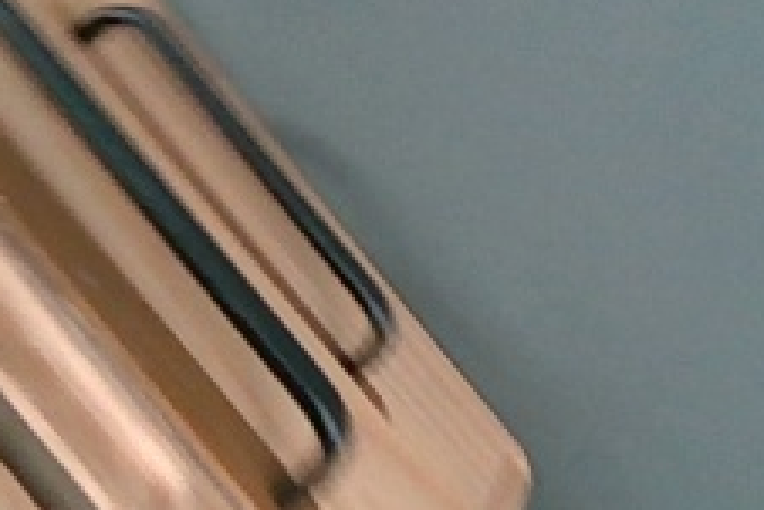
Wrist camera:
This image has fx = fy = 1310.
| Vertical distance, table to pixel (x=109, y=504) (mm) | 358 |
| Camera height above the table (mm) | 596 |
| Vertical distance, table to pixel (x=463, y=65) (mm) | 0 |
